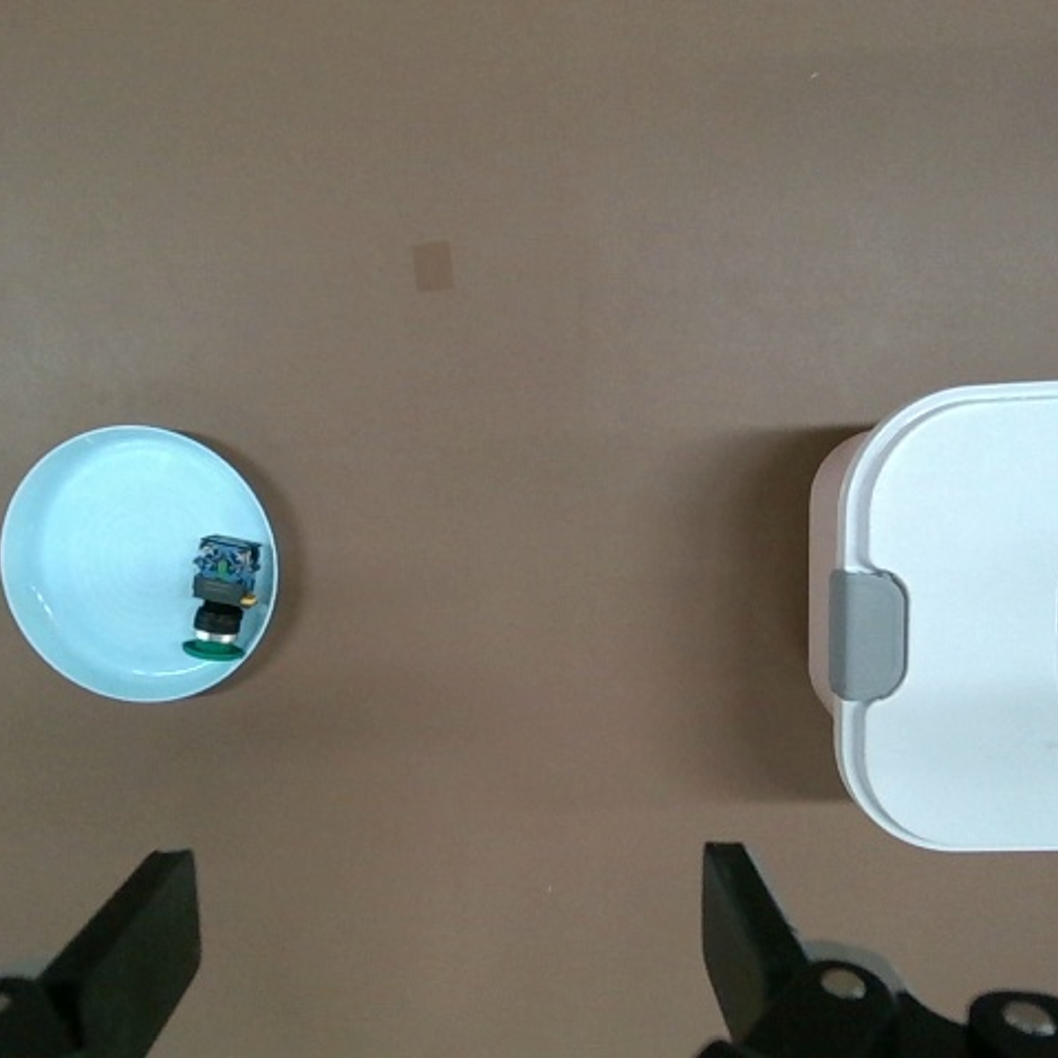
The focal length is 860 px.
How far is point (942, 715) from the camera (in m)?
0.423
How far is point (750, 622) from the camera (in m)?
0.573
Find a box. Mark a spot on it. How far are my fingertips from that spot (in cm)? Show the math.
Where the fingertips would meet: pixel (455, 861), depth ≈ 16.4 cm
Box: pixel (1032, 596), depth ≈ 41.5 cm
Forward = object depth − fingertip depth = 41.5 − 16.4 = 25.1 cm
Right of the fingertips ≈ 26.6 cm
Down from the fingertips ≈ -3.4 cm
Total distance = √(forward² + right² + down²) = √(25.1² + 26.6² + (-3.4)²) = 36.7 cm
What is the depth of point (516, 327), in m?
0.552
